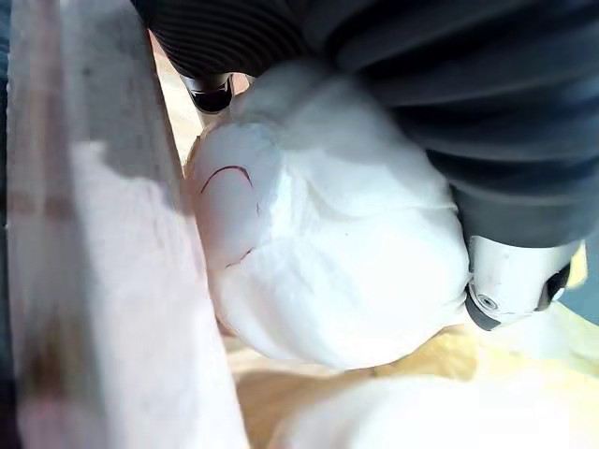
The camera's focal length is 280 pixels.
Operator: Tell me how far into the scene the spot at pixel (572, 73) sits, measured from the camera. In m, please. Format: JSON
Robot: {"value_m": 0.038}
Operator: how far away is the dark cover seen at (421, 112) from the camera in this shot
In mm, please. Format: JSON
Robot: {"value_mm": 55}
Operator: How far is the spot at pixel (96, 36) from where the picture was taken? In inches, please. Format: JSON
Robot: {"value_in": 2.6}
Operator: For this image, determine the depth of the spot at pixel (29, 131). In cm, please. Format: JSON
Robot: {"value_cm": 6.2}
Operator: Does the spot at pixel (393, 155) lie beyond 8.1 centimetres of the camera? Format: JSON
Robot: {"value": false}
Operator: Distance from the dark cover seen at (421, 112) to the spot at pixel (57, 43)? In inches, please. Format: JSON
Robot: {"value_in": 3.2}
